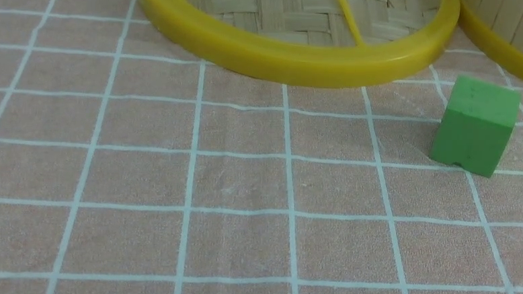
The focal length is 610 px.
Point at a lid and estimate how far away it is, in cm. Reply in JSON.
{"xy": [301, 58], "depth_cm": 33.6}
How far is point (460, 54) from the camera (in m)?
0.395
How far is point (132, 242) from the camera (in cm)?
25.1
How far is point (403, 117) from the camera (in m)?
0.339
